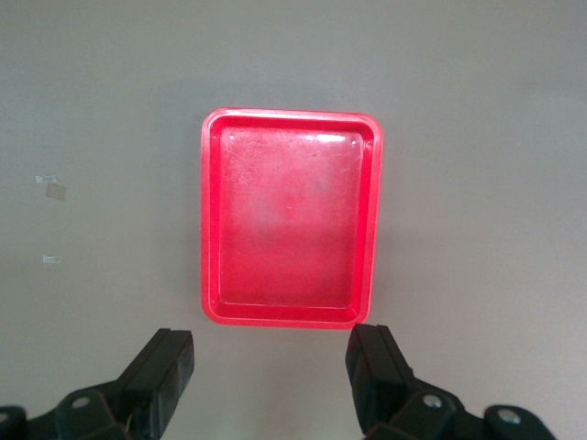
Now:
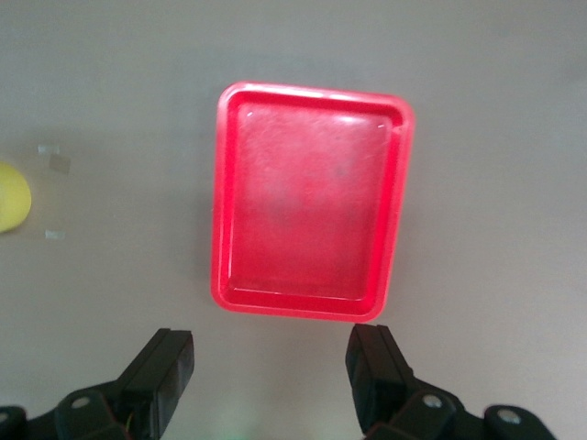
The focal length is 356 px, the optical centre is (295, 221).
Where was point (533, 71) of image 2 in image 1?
[490, 86]
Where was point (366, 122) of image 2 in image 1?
[339, 139]
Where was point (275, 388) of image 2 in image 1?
[269, 400]
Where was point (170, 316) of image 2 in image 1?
hidden
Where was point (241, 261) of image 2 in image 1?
[230, 276]
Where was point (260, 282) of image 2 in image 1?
[248, 296]
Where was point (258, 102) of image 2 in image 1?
[238, 125]
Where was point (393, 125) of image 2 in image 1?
[365, 140]
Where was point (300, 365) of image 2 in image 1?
[292, 375]
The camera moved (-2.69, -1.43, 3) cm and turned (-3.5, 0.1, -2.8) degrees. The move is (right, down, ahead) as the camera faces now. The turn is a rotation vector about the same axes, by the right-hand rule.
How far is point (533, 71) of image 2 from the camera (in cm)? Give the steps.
Match in image 1: (490, 86)
Lens distortion: small
Corrected for the turn = (490, 86) rotated by (3.5, -0.1, 2.8) degrees = (501, 71)
Parallax in x = 501 − 533 = -32 px
Pixels from centre = 501 − 295 = 206 px
Depth = (focal length × move right − pixels from centre × move ahead) / parallax = (356 × (-2.69) − 206 × 3) / (-32) = (-957.64 − 618) / (-32) = -1575.64 / (-32) = 49.2 cm
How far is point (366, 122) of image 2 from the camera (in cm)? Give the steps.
Match in image 1: (339, 139)
Lens distortion: small
Corrected for the turn = (339, 139) rotated by (3.5, -0.1, 2.8) degrees = (344, 118)
Parallax in x = 344 − 366 = -22 px
Pixels from centre = 344 − 295 = 49 px
Depth = (focal length × move right − pixels from centre × move ahead) / parallax = (356 × (-2.69) − 49 × 3) / (-22) = (-957.64 − 147) / (-22) = -1104.64 / (-22) = 50.2 cm
